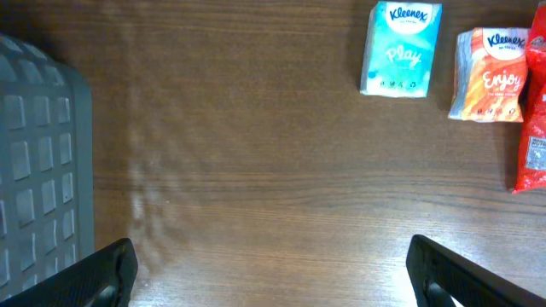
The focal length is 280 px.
[request] If I want the fingers aimed exactly at the Kleenex tissue pack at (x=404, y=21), how do I shift them without going forward? A rough figure will do. Spell it out.
[reply] right eleven centimetres / up seven centimetres
[request] Along the approach direction, how far is the Kleenex tissue pack past the fingertips? A rough figure will do. Spell it out.
[reply] eighteen centimetres
